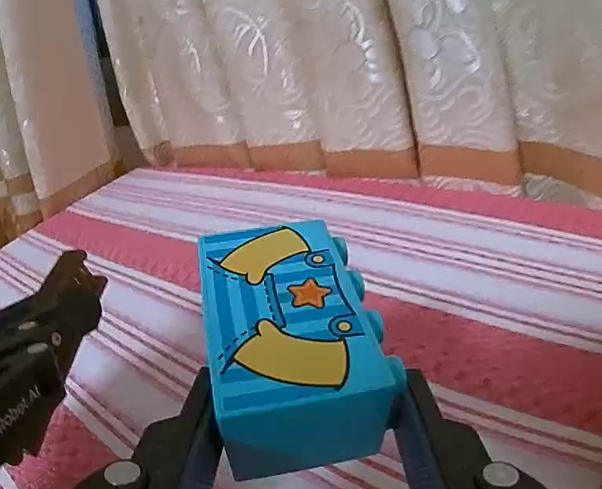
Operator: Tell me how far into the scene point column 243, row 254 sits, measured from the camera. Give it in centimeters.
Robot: That's 13.1 centimeters.
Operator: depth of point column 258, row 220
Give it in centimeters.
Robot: Roughly 41.4 centimeters from the viewpoint.
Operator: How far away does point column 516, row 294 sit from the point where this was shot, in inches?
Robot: About 10.5 inches from the camera.
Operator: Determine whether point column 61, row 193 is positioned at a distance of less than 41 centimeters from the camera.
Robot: no
